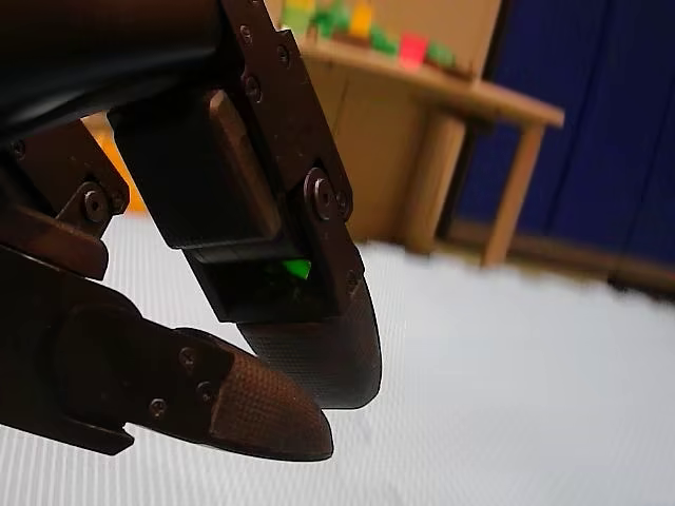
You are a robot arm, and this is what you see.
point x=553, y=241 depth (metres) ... 3.09
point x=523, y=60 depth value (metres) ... 2.67
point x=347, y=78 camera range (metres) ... 2.51
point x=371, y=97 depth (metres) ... 2.56
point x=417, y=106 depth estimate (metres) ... 2.61
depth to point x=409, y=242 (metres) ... 2.83
